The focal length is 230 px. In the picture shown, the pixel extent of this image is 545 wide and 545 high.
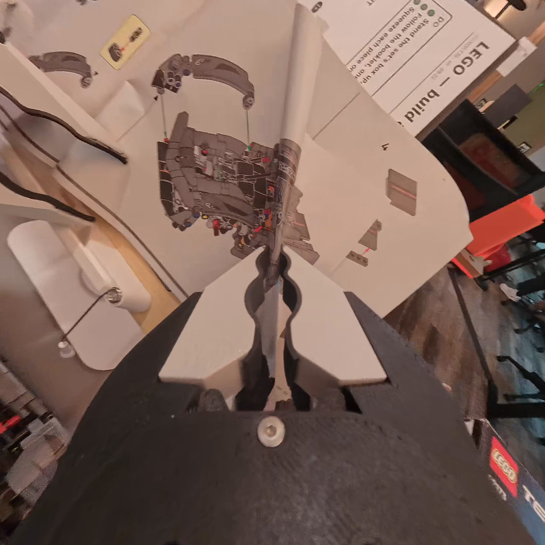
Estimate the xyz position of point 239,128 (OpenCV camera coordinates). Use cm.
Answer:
(-2.2, -9.7, 15.8)

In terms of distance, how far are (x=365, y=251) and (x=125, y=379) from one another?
0.492 feet

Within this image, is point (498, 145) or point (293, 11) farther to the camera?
point (498, 145)

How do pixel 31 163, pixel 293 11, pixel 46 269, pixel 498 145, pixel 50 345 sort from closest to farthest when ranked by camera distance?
pixel 293 11 → pixel 31 163 → pixel 50 345 → pixel 46 269 → pixel 498 145

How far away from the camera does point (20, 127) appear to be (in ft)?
0.521

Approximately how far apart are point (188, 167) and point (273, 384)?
6.38 inches

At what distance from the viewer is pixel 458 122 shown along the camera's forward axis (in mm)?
608

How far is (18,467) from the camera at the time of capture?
188mm

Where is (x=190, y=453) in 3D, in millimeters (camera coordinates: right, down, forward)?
(-16, 36, 47)

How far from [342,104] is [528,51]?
6.375m

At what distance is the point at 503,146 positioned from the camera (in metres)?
0.583

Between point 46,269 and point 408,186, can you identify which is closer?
point 408,186

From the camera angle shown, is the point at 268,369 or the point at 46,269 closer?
the point at 268,369

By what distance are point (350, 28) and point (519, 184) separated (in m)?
0.729

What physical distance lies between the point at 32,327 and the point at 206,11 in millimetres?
344

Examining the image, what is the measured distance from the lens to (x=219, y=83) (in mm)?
153

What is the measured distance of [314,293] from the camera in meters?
0.094

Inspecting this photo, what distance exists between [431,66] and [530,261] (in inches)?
158.42

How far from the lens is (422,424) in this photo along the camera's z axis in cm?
5.4

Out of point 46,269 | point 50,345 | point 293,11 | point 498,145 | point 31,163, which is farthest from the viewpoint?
point 498,145

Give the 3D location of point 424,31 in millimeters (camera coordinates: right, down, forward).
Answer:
(102, -163, 155)

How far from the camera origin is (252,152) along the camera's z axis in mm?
160

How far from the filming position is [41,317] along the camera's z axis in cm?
27.4
